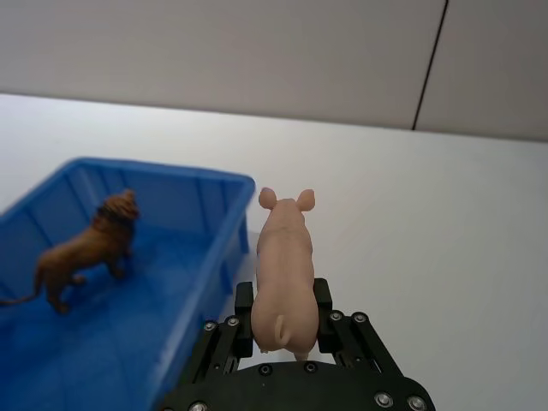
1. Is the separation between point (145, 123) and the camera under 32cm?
No.
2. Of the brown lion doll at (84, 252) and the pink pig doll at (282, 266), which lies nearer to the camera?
pink pig doll
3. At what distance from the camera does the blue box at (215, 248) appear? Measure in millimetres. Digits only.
225
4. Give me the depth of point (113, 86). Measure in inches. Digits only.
22.4
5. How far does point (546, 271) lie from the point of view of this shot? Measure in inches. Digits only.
11.6
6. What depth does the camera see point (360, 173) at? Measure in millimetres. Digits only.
413
